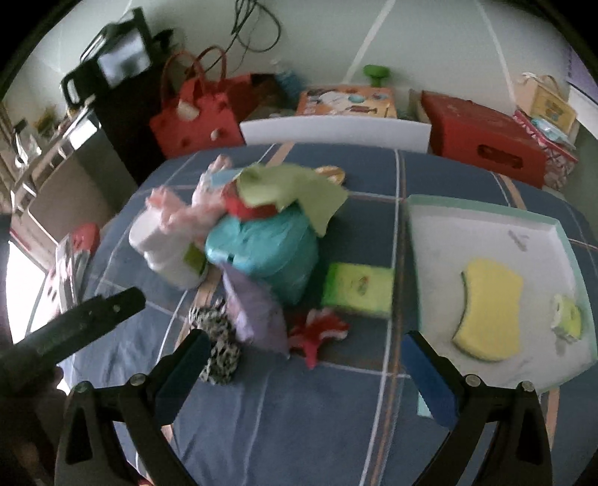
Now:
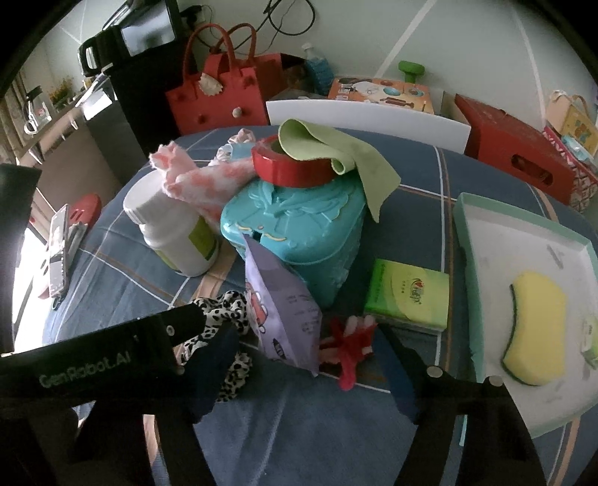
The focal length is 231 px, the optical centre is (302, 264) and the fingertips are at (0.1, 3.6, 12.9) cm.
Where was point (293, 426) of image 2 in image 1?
[275, 402]
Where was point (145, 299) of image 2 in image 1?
[152, 313]
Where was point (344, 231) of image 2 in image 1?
[290, 248]
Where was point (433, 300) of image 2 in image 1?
[377, 293]
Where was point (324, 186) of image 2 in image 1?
[275, 216]
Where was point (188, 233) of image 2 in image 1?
[183, 257]
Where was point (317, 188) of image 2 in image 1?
[270, 218]
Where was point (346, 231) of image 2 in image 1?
[293, 248]
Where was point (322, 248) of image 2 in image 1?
[275, 263]
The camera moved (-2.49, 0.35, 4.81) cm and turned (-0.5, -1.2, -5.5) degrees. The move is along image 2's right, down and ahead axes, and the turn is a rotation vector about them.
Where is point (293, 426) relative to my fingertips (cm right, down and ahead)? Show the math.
Same point in image 1: (275, 402)
Lens distortion: too large to triangulate
Depth by eye ≈ 12.8 cm
Right of the camera ≈ -0.6 cm
Down from the camera ≈ 11.0 cm
Offset = (right, down, depth) - fingertips = (-0.6, 11.0, 12.8) - (0.1, 3.6, 12.9) = (-0.7, 7.4, -0.1) cm
Between the fingers? no
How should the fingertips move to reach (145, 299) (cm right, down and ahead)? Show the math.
Same point in image 1: (152, 313)
Lens distortion: too large to triangulate
Depth by eye ≈ 19.8 cm
Right of the camera ≈ -16.3 cm
Down from the camera ≈ 3.7 cm
Offset = (right, down, depth) - fingertips = (-16.3, 3.7, 19.8) - (0.1, 3.6, 12.9) = (-16.4, 0.1, 6.9) cm
Between the fingers? no
